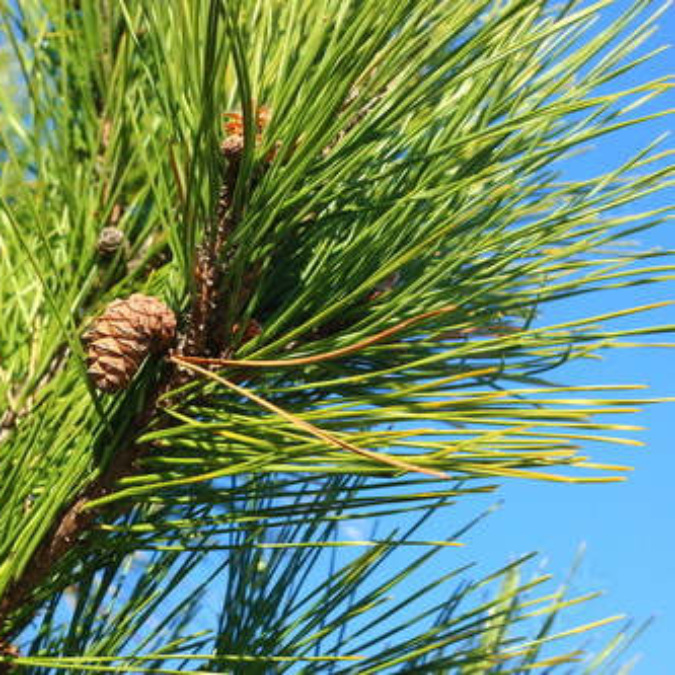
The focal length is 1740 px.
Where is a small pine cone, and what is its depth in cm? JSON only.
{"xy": [126, 339], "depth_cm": 72.6}
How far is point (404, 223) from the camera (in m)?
0.74
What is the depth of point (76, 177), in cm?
92.3
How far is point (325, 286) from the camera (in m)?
0.76
